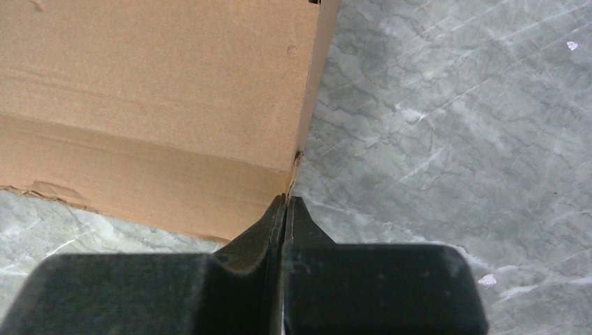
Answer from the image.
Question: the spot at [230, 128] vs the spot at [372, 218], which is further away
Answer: the spot at [372, 218]

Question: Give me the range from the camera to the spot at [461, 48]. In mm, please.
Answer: 159 millimeters

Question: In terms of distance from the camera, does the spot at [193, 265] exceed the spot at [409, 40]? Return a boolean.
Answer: false

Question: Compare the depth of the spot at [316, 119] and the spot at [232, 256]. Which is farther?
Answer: the spot at [316, 119]

